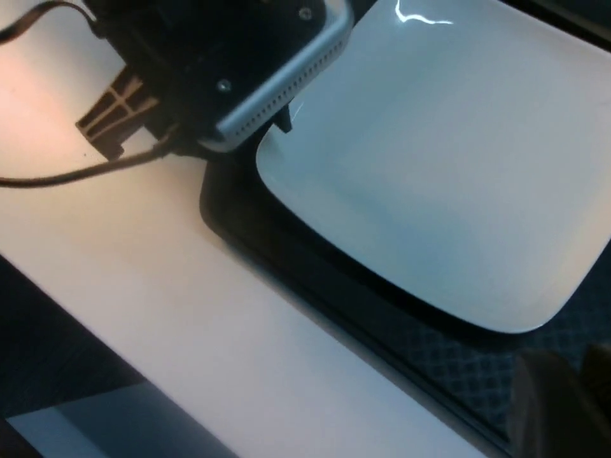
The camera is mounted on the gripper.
Of the spot at pixel 285,35 and the spot at pixel 428,395, the one with the larger depth is the spot at pixel 428,395.
Of the spot at pixel 587,321 and the spot at pixel 19,229, the one with the larger depth is the spot at pixel 19,229.
The distance from the camera to the spot at pixel 140,290 is 424 millimeters.
In this image, the depth of the spot at pixel 443,130 is roughly 444 millimeters.
The camera is separated from the spot at pixel 586,138 by 425 millimeters.
The distance from the spot at pixel 587,321 to the spot at pixel 428,395 is 119 millimeters.
